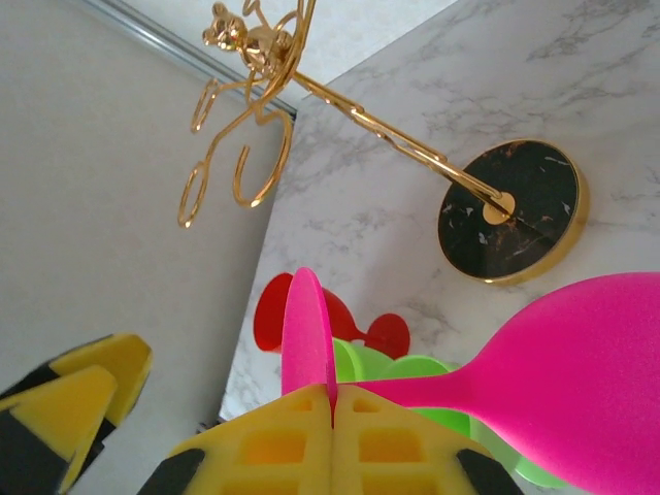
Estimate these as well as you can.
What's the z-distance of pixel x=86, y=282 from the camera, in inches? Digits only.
28
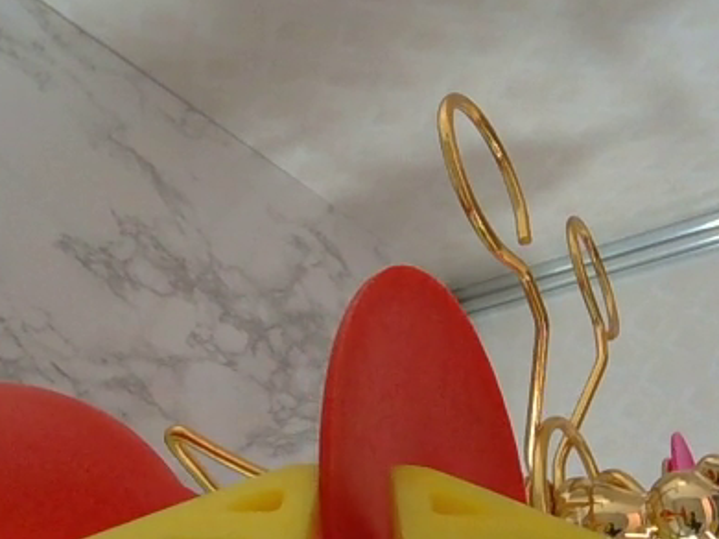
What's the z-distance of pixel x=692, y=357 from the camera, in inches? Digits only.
31
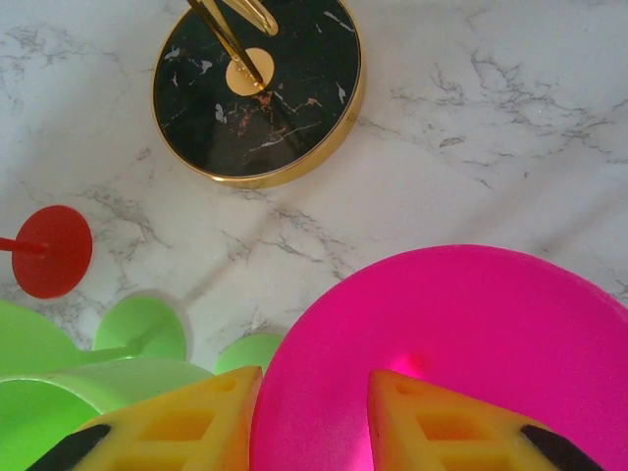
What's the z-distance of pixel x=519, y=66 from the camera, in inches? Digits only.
10
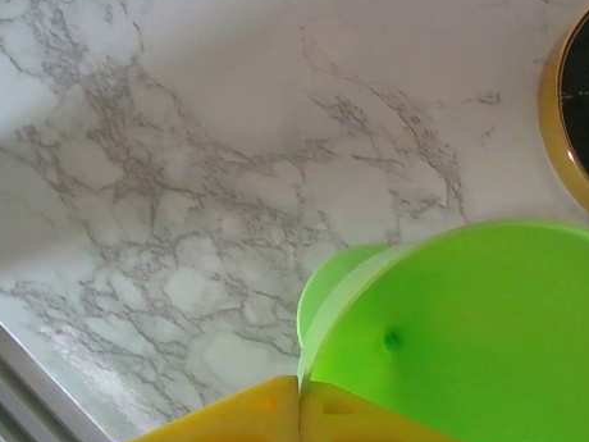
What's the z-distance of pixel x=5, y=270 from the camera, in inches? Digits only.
11
